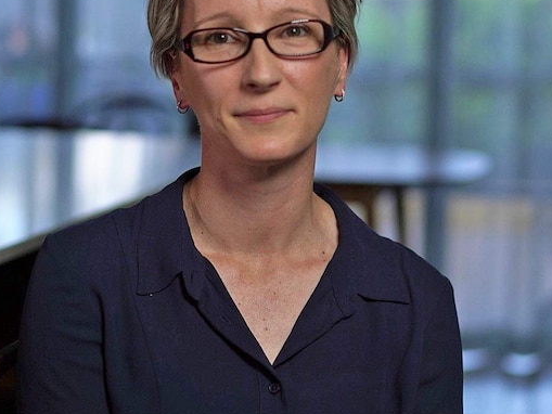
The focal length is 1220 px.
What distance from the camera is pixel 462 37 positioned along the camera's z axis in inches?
182

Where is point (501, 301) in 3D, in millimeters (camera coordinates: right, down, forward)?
(872, 367, 4674)

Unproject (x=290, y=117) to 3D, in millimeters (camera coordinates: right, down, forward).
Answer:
(15, -96, 1308)

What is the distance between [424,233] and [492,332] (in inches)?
18.4

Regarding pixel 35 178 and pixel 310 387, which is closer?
pixel 310 387

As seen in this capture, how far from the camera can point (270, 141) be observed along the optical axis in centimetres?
130

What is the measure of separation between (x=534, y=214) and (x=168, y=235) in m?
3.45

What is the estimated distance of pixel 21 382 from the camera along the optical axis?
126cm

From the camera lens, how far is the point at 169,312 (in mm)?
1322

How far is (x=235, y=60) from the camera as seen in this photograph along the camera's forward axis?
1.30 m

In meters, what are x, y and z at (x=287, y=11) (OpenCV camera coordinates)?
(0.01, -0.21, 1.30)

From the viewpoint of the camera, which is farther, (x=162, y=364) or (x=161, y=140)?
(x=161, y=140)

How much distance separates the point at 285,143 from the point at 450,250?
3.50m

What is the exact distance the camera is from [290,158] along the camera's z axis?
1.34m

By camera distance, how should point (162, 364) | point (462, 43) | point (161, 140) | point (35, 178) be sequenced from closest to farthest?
point (162, 364) → point (35, 178) → point (161, 140) → point (462, 43)

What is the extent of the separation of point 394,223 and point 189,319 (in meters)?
3.50

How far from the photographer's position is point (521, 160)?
463 centimetres

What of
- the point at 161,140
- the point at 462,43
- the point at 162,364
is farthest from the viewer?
the point at 462,43

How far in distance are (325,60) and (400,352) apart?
13.3 inches

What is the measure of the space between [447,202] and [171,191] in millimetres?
3415

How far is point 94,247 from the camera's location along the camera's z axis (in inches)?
51.7

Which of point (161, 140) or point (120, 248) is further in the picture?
point (161, 140)

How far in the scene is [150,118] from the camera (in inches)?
197
